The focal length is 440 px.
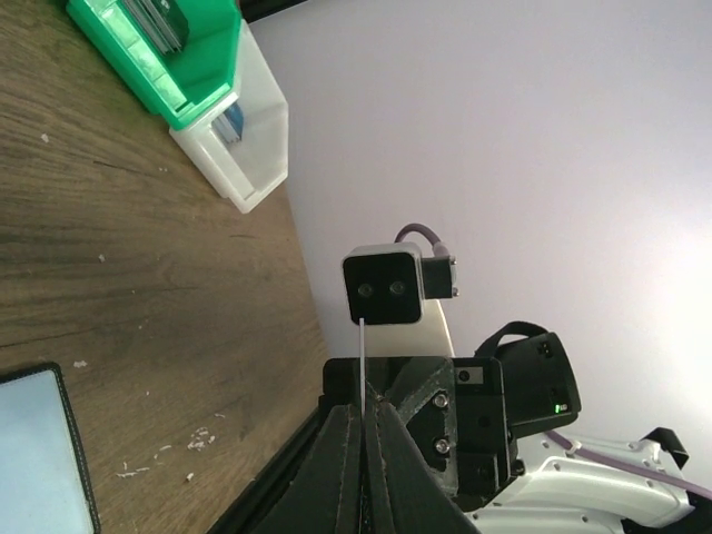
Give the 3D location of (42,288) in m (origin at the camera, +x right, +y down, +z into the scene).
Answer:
(-0.191, 0.011, 0.259)

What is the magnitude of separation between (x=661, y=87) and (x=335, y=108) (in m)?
0.516

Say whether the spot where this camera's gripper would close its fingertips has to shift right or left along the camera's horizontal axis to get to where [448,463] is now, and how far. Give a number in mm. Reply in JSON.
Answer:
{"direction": "right", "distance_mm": 42}

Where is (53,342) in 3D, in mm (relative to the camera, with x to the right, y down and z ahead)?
(-182, 42, 256)

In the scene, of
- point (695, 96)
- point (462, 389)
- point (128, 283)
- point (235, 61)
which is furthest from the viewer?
point (695, 96)

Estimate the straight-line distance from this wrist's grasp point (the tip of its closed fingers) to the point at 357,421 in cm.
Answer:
1.4

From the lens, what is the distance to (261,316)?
1.745 feet

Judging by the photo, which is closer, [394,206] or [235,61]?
[235,61]

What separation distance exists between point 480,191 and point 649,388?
40.2 centimetres

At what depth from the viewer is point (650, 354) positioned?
0.663m

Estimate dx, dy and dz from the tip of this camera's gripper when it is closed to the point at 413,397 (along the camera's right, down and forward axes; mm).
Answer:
(22, 21, 95)

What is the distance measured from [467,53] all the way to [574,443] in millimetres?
619

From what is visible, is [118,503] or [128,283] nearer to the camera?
[118,503]

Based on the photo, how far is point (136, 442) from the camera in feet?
0.977

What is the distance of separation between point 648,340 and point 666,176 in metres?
0.253

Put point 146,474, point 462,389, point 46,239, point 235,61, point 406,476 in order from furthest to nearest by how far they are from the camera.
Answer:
1. point 235,61
2. point 146,474
3. point 46,239
4. point 462,389
5. point 406,476

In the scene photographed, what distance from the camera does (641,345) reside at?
66.6cm

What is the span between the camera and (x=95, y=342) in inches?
11.23

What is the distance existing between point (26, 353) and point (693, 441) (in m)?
0.830

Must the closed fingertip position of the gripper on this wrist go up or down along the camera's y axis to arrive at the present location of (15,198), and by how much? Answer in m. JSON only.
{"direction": "up", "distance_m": 0.078}

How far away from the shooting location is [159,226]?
1.250 ft

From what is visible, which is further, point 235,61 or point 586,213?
point 586,213

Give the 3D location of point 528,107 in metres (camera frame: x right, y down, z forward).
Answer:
(0.274, -0.266, 0.703)

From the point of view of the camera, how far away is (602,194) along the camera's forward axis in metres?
0.678

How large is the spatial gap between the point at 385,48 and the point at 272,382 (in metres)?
0.588

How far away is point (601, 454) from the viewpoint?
376 mm

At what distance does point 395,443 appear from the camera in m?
0.072
